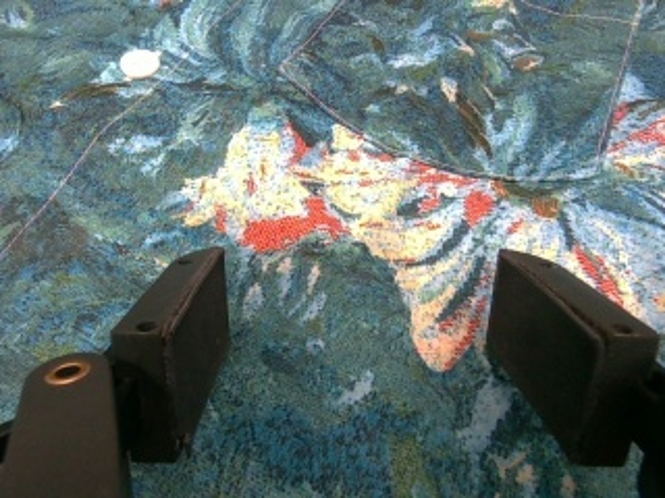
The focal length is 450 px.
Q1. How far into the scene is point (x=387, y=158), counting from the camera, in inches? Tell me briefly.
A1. Maybe 5.2 inches.

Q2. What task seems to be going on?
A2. Handling or folding a garment

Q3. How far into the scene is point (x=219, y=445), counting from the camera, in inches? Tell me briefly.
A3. Somewhere near 3.7 inches.

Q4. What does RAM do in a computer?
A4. RAM temporarily holds the data and programs the computer is currently using.

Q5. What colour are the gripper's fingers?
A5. The gripper's fingers are black.

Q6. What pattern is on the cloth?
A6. A painterly floral print

